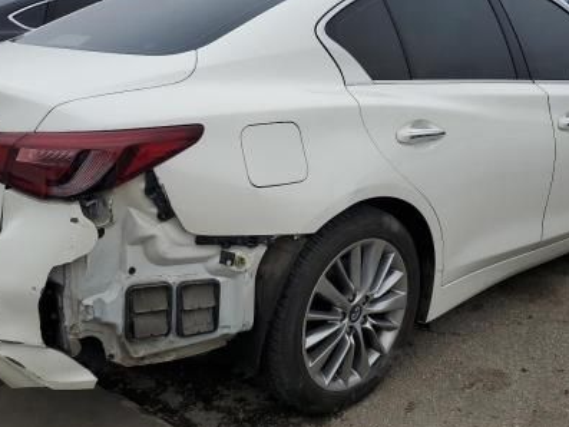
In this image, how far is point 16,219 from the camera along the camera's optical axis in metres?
2.15

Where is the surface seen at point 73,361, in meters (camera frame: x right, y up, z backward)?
(-0.60, -0.42, -2.21)

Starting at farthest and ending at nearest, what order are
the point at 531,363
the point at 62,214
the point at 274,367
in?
the point at 531,363 → the point at 274,367 → the point at 62,214

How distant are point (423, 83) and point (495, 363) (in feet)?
3.99

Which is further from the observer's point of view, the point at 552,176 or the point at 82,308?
the point at 552,176

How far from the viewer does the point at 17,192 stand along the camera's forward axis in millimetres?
2149

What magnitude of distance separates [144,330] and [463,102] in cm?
153

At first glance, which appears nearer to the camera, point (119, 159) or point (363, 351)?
point (119, 159)

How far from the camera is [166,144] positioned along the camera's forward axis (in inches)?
85.2

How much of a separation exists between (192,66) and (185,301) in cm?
72

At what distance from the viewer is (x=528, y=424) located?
277cm

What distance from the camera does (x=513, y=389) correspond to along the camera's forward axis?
3018 mm

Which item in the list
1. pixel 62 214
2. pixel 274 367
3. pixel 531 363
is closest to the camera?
pixel 62 214

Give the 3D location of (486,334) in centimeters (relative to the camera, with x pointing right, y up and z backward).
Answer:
(92, -55, -350)

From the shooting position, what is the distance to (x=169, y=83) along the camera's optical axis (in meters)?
2.30

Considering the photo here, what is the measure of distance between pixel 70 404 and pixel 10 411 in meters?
0.21

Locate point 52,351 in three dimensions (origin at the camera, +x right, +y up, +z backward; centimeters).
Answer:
(-65, -39, -218)

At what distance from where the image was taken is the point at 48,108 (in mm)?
2140

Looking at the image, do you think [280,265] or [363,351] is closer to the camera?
[280,265]

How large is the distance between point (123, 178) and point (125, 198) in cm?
7

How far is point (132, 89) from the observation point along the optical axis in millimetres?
2241

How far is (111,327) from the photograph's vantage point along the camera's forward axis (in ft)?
7.33

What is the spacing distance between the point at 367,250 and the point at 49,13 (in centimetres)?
503
